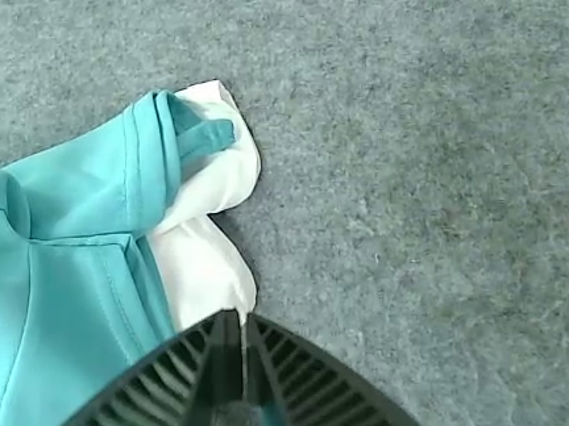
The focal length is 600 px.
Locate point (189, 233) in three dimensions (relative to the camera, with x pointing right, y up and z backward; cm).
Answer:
(-4.0, -0.9, -25.1)

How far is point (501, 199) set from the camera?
0.906ft

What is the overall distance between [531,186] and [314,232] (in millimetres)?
100

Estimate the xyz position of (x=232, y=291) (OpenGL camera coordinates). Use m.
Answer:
(-0.022, -0.034, -0.257)

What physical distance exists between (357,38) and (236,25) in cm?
5.8

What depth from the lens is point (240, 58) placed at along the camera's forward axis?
0.28m

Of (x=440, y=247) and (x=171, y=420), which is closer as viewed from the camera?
(x=171, y=420)

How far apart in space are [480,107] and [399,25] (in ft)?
0.17

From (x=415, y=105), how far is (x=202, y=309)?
0.13 metres

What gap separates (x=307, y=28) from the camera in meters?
0.28

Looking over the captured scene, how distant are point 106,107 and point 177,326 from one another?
0.371ft

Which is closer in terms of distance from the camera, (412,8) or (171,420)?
(171,420)

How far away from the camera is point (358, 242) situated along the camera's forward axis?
0.28 m

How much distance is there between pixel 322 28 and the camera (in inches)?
11.18

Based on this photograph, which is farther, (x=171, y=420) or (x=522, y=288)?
(x=522, y=288)

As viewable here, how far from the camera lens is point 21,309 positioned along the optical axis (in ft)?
0.65

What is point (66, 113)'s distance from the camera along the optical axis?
0.942 feet

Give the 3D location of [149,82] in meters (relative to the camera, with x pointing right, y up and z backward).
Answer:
(-0.064, 0.062, -0.284)

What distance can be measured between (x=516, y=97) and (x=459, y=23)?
0.04m

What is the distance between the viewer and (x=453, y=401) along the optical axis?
275 mm

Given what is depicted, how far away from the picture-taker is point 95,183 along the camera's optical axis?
0.24 meters
